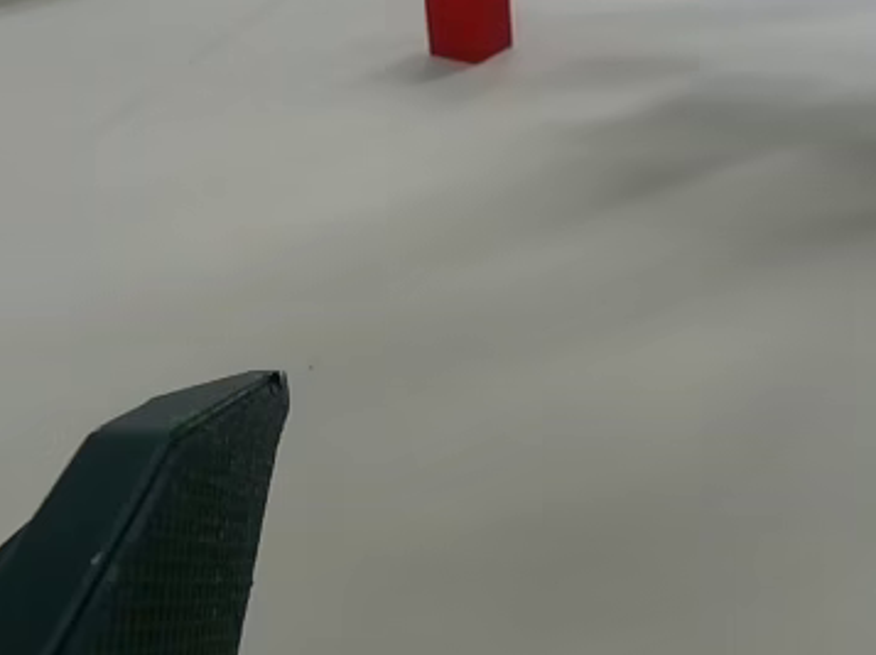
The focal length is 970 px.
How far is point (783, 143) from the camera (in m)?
0.386
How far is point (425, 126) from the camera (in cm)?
42.3
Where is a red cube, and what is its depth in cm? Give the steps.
Pixel: (467, 11)
Opposite edges: (425, 15), (510, 7)
Apparent span = √((510 - 425)² + (15 - 7)²) = 85 px
Actual span ≈ 4.2 cm
Depth = focal length · actual span / apparent span = 970 · 4.2 / 85 = 47.9 cm
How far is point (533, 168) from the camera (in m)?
0.385
